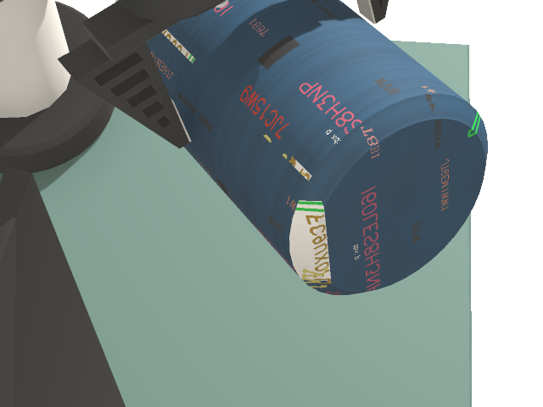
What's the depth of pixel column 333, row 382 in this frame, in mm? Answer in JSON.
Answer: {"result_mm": 768}
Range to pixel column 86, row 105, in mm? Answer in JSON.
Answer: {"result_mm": 826}
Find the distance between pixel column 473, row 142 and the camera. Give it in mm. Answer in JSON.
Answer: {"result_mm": 391}
